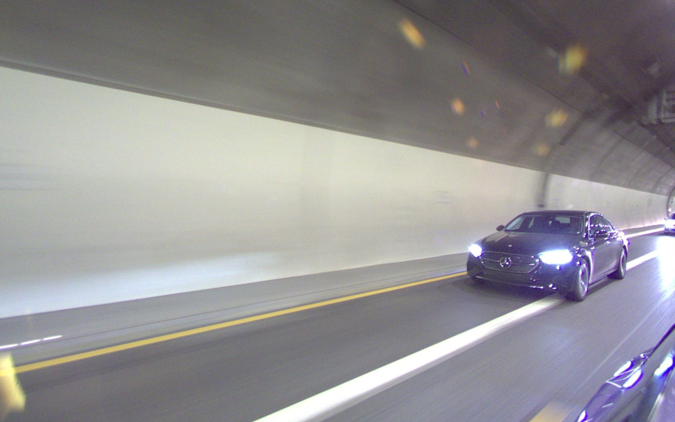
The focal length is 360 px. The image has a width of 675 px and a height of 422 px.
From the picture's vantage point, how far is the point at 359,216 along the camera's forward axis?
8.52 m

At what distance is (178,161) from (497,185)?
37.0 feet

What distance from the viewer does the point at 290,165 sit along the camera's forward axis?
7247 millimetres

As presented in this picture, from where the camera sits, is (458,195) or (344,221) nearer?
(344,221)

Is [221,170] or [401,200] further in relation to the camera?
[401,200]

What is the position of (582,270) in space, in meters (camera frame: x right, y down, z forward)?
(3.94, 0.92, 5.80)

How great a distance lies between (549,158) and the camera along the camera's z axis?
15546 millimetres

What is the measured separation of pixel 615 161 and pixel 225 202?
2435cm

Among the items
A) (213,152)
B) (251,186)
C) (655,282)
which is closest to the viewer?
(213,152)

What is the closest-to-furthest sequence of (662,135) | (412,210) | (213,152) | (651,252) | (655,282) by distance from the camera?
(213,152), (655,282), (412,210), (651,252), (662,135)

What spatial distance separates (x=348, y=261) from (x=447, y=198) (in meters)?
4.71

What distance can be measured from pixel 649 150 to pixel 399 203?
24658mm

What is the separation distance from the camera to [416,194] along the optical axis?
32.9ft

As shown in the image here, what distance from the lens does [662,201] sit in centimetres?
3783

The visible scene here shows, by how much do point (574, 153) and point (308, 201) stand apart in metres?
15.6

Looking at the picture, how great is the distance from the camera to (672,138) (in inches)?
969

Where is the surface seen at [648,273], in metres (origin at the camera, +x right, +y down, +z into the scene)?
(7.28, 1.42, 8.45)

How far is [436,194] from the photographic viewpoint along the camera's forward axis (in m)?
10.7

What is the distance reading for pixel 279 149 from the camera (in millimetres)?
7017

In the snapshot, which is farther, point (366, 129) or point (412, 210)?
point (412, 210)

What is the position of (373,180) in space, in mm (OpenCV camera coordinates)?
(899, -740, 8908)

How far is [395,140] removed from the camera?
9086 mm

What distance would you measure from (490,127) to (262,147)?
816 centimetres
